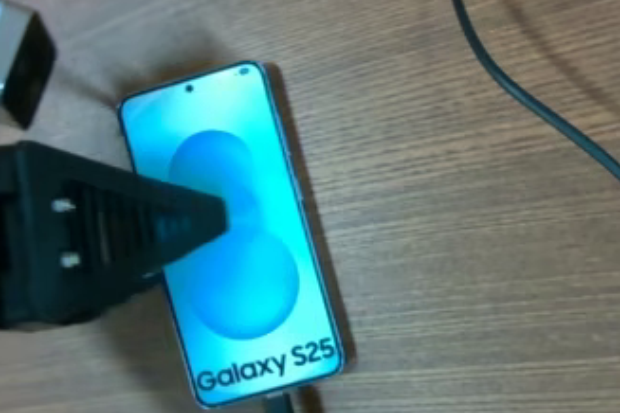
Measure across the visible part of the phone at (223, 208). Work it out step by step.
Actual size ≈ 15.0 cm
Edge pixels: (188, 78), (274, 391)
Size in the image = √((274 - 188)² + (391 - 78)²) = 325 px
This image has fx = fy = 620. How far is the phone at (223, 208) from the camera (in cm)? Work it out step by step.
Depth = focal length × actual size / size in the image = 620 × 15.0 / 325 = 28.6 cm
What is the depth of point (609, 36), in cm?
23.1
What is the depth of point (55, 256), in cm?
21.8
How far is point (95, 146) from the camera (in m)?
0.32
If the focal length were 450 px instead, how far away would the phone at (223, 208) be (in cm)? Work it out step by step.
Depth = focal length × actual size / size in the image = 450 × 15.0 / 325 = 20.8 cm
